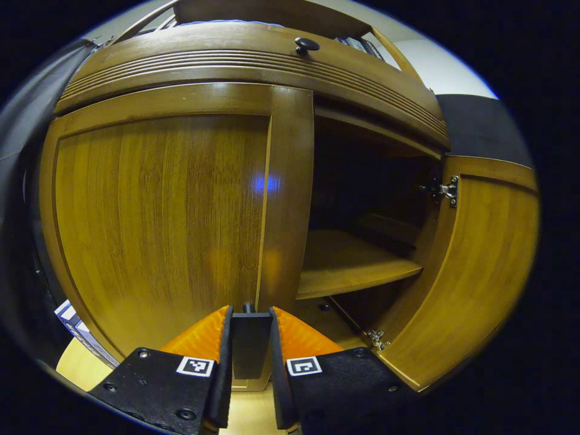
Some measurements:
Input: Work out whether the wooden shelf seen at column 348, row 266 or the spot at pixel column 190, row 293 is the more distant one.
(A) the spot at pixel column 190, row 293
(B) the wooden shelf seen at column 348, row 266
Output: B
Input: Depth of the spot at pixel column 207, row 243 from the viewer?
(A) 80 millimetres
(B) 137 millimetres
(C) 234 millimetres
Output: B
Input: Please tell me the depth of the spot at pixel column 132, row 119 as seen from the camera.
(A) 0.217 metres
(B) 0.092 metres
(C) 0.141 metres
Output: B
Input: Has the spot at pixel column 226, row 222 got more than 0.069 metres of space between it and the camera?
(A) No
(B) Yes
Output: B
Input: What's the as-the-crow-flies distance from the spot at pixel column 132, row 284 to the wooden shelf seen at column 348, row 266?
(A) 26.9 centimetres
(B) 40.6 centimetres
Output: A
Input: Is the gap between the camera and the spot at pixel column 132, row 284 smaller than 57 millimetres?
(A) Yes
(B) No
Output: B
